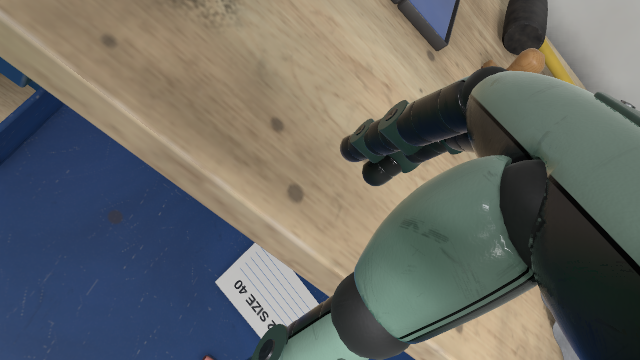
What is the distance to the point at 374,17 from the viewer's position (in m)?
0.47

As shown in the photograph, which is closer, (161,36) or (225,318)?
(161,36)

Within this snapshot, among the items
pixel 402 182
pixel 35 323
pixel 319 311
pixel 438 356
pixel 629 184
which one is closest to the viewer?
pixel 629 184

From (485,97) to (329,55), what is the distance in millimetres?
316

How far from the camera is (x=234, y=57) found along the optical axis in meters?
0.33

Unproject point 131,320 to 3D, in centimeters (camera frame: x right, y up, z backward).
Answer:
(-15.3, -11.4, -37.4)

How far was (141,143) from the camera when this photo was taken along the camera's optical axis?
0.28 metres

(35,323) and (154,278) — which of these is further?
(154,278)

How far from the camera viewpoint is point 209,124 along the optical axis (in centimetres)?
29.8

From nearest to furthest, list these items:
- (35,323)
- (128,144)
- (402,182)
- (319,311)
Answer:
(319,311) → (128,144) → (35,323) → (402,182)

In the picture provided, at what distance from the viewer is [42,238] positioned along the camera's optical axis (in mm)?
353

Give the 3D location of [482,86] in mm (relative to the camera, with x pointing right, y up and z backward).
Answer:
(37, 21, -105)

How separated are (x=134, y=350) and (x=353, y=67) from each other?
0.30 meters

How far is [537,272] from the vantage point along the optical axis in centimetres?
6.8

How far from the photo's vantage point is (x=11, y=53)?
25.9 cm

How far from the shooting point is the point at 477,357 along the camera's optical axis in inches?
15.53

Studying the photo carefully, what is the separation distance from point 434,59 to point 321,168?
24.8 centimetres

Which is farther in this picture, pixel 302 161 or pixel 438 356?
pixel 438 356

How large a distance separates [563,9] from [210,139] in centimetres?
73.6

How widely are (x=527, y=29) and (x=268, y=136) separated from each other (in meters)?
0.48

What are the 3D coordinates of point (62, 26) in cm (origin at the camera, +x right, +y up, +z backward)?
(-14.4, 8.6, -25.7)

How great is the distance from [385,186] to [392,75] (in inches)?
4.99

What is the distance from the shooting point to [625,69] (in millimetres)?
823
